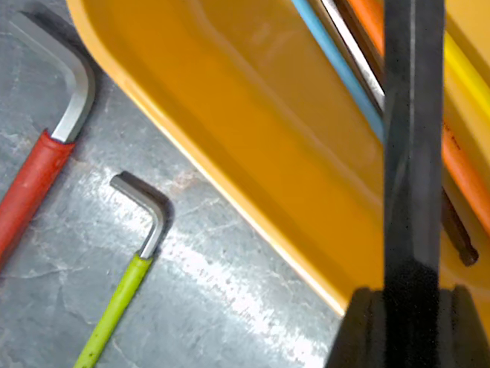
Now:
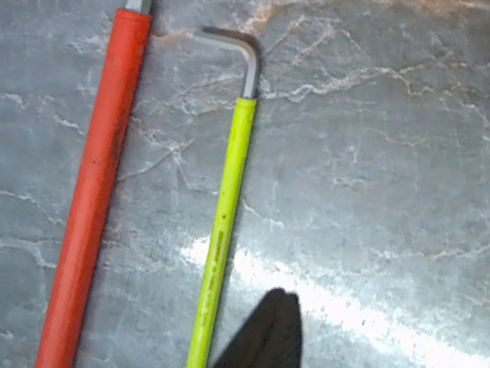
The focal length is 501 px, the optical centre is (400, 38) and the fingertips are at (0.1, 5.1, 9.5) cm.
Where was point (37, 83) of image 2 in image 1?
out of view
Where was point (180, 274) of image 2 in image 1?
out of view
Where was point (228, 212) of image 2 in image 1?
[96, 350]
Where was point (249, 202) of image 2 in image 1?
[119, 341]
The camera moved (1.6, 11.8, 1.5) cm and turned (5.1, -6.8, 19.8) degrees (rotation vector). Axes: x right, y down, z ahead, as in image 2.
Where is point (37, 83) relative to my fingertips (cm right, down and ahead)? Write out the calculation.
Match in image 1: out of view, so can't triangulate
Depth ≈ 23.4 cm
Right of the camera ≈ -17.0 cm
Down from the camera ≈ 1.9 cm
From the fingertips = (right, down, depth) - fingertips = (-17.0, 1.9, 23.4) - (0.1, 5.1, 9.5) = (-17.1, -3.2, 13.9) cm
Would closing now pinch that exact spot? no
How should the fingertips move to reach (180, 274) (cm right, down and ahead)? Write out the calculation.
Match in image 1: out of view, so can't triangulate
Depth ≈ 21.7 cm
Right of the camera ≈ -9.6 cm
Down from the camera ≈ 9.5 cm
From the fingertips = (right, down, depth) - fingertips = (-9.6, 9.5, 21.7) - (0.1, 5.1, 9.5) = (-9.7, 4.4, 12.2) cm
Would closing now pinch that exact spot? no
